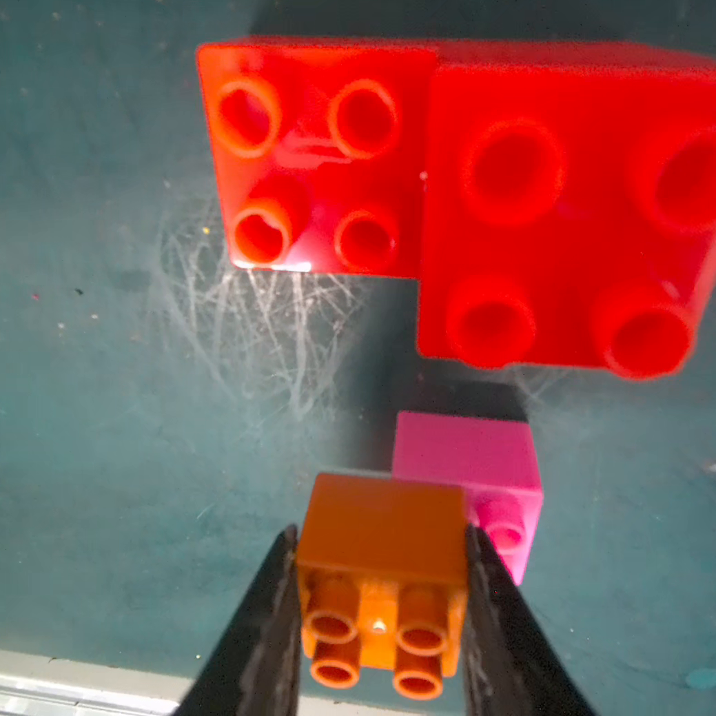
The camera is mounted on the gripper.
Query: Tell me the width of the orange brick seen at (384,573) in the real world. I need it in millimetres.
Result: 29 mm.
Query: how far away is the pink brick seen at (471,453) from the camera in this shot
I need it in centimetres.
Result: 9.7 cm.
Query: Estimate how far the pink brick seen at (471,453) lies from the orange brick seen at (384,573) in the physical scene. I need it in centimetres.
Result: 2.9 cm.
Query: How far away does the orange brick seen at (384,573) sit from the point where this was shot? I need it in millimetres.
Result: 79 mm.
